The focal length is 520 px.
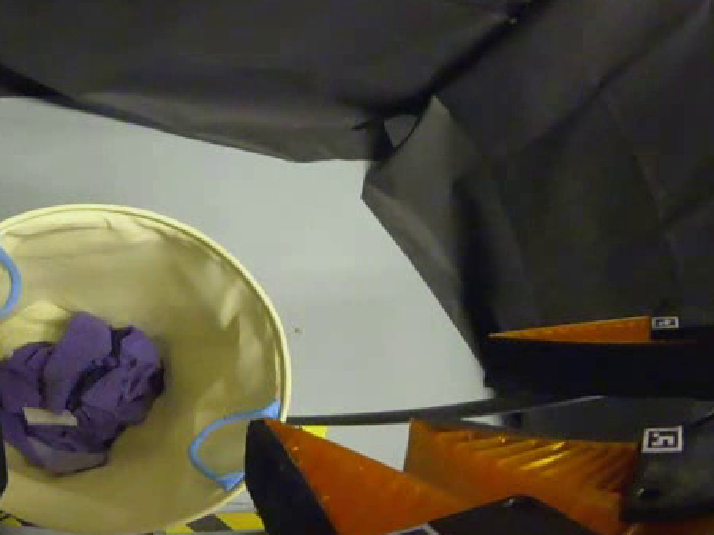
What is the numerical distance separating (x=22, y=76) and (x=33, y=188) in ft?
0.943

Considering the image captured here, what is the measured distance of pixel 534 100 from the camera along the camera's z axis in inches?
42.64

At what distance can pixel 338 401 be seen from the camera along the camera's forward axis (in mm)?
1034

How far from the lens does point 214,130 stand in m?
1.057

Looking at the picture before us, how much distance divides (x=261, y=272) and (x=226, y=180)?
0.251 m

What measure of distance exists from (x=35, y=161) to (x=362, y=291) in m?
0.793

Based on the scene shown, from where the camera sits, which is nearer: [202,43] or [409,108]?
[202,43]

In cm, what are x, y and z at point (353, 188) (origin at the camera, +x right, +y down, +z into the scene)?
(-0.7, -22.5, 129.5)

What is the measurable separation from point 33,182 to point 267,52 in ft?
1.834

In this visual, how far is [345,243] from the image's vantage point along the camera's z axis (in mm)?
1204

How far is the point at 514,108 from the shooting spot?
1.127 m

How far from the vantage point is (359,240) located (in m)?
1.236

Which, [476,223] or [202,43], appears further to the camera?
[476,223]

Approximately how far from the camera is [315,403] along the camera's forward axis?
3.282ft

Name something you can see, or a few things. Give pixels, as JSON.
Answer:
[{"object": "crumpled purple garment", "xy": [75, 387]}, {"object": "round cream hamper", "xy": [207, 288]}]

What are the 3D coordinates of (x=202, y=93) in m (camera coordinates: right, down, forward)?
(-0.302, -0.409, 0.951)

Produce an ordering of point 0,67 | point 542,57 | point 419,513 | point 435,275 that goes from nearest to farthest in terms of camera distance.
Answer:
point 419,513
point 0,67
point 542,57
point 435,275

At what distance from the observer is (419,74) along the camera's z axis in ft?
3.713
